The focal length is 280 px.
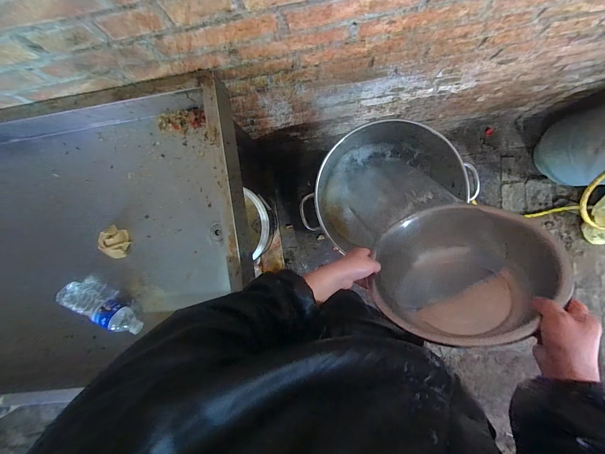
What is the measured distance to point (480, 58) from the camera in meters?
0.723

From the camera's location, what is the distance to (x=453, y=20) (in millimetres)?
555

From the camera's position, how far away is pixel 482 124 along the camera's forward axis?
1.389 m

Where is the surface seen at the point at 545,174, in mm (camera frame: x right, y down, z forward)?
(1151, -246, 1323)

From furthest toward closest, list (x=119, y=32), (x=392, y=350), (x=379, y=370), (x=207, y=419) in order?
(x=119, y=32) > (x=392, y=350) > (x=379, y=370) > (x=207, y=419)

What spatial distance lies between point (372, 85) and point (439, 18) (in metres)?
0.273

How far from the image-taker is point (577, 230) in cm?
133.8

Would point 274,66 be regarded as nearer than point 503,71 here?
Yes

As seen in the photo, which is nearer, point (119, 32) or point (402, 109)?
point (119, 32)

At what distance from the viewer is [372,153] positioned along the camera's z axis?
3.181 feet

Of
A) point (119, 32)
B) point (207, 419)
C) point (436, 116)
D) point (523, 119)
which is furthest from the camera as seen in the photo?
point (523, 119)

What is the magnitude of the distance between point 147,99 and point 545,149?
1667mm

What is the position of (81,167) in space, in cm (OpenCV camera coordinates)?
(-63.4, -17.2, 80.2)

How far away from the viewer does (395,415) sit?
261mm

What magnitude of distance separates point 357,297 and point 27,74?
893mm

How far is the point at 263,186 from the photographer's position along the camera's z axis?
1364 mm

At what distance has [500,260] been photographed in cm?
63.8

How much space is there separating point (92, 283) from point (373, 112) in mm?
1061

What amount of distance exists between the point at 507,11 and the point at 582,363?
62.6cm

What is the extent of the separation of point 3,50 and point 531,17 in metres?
0.993

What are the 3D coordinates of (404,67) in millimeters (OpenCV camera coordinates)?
(258, -406, 710)

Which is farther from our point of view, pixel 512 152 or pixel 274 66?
pixel 512 152

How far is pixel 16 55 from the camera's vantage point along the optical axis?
494 millimetres
